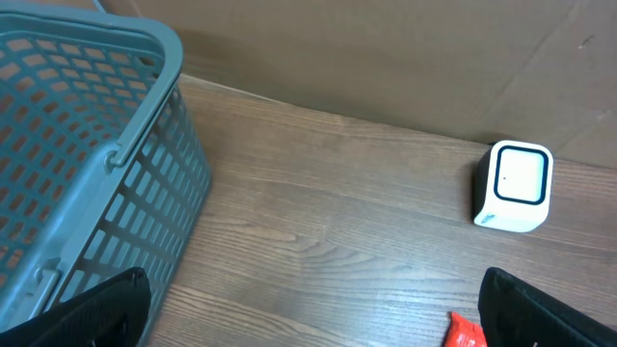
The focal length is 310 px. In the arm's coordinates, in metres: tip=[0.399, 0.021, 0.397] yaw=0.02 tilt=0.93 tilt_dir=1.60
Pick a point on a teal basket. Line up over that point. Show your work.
Teal basket: at (106, 169)
Spot straight below the gripper: (310, 324)
Error right in the picture ≈ -0.185 m
Error up in the picture ≈ 0.118 m
Picture right, in the arm's axes = (cos(yaw), sin(yaw)) = (cos(0.02), sin(0.02)) = (1.000, 0.020)
Picture up, in the arm's axes = (-sin(yaw), cos(yaw)) = (-0.020, 1.000)
Move = error right · picture right + error up · picture up = -0.185 · (1.000, 0.020) + 0.118 · (-0.020, 1.000) = (-0.187, 0.114) m
Goal = tip + move = (0.399, 0.021) + (-0.187, 0.114) = (0.212, 0.135) m
Distance to move = √((-0.187)² + 0.114²) = 0.219 m
Already lined up (within 0.02 m)? 0.219 ≥ 0.02, so no
